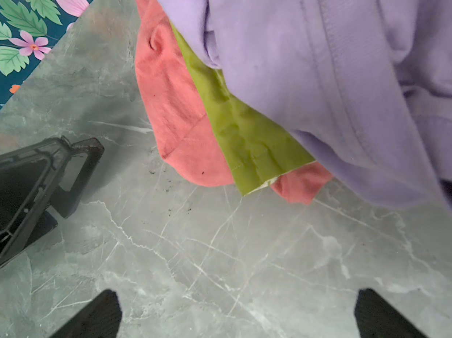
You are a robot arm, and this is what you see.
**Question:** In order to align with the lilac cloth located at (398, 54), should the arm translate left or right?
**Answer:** Right.

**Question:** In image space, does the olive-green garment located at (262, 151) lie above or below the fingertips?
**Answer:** Above.

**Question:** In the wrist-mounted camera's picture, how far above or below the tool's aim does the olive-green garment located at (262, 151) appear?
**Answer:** Up 2.4 cm.

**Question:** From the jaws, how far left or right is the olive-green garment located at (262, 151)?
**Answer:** Right 1.8 cm.

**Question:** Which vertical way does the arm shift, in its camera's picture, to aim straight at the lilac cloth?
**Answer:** Up.

